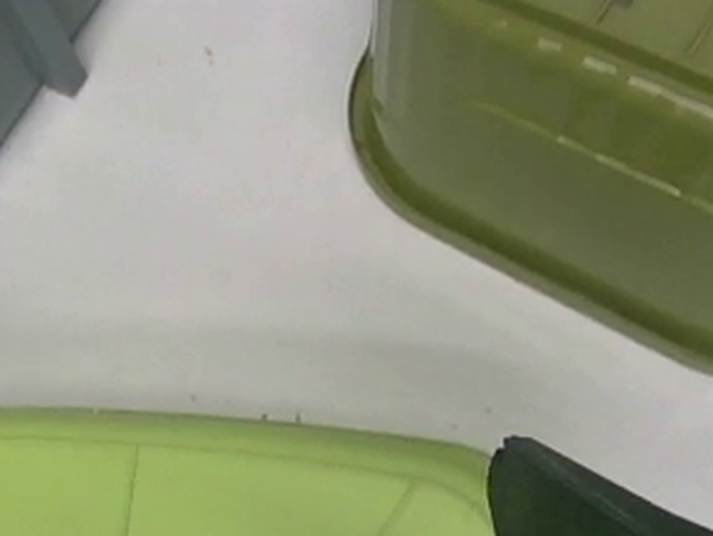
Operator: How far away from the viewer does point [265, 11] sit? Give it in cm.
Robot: I'd estimate 53.4 centimetres.
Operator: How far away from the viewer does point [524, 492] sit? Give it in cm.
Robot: I'd estimate 13.7 centimetres.
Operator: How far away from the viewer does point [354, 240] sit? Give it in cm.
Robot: I'd estimate 47.5 centimetres.
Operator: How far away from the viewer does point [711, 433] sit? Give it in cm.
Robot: I'd estimate 42.9 centimetres.
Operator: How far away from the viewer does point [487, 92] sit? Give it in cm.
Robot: I'd estimate 37.3 centimetres.
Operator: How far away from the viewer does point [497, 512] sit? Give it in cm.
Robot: I'd estimate 15.1 centimetres.
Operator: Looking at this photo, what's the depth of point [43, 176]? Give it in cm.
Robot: That's 50.1 centimetres.
